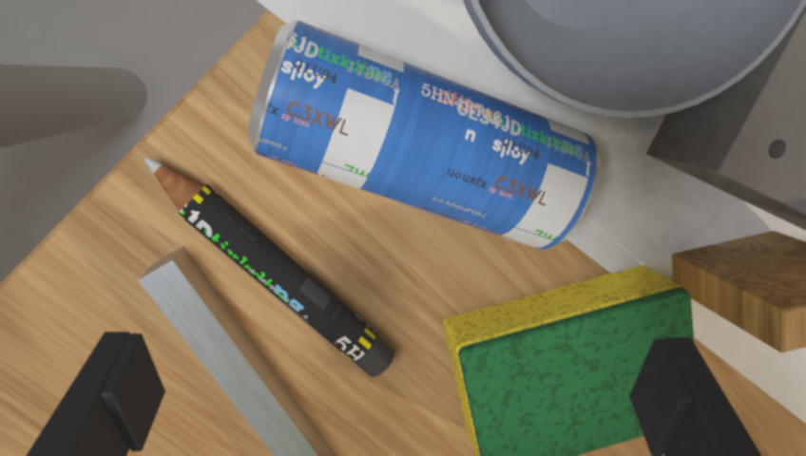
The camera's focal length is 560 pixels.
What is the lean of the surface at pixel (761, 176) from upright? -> About 90 degrees.
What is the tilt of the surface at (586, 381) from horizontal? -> About 0 degrees.
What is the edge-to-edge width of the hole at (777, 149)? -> About 8 mm.
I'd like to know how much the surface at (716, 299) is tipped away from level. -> About 90 degrees.
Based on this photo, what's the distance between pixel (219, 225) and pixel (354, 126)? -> About 79 mm.
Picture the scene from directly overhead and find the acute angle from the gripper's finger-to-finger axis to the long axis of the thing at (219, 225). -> About 45 degrees.
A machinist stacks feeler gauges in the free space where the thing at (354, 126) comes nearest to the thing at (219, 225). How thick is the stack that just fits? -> About 30 mm.
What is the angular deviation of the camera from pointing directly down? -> About 17 degrees.
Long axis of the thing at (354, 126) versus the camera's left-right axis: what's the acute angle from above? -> About 20 degrees.
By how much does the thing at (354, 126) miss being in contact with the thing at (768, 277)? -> About 80 mm.
